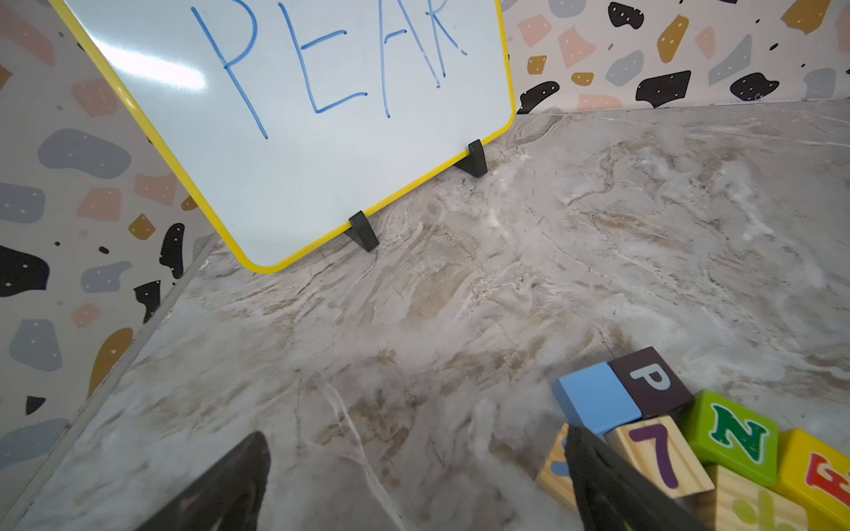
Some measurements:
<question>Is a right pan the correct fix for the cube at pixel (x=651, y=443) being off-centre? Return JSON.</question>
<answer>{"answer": "yes"}</answer>
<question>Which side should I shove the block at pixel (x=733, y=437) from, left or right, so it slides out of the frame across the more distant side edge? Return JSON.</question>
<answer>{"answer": "right"}</answer>
